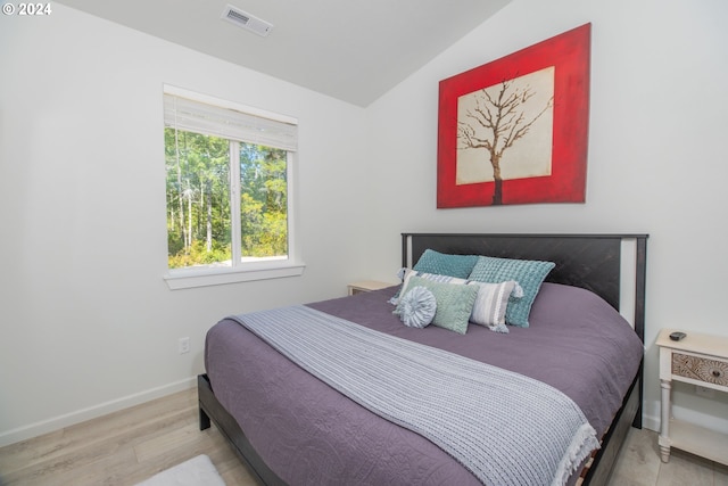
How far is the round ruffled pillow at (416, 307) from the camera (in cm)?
180.8
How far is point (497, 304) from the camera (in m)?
1.79
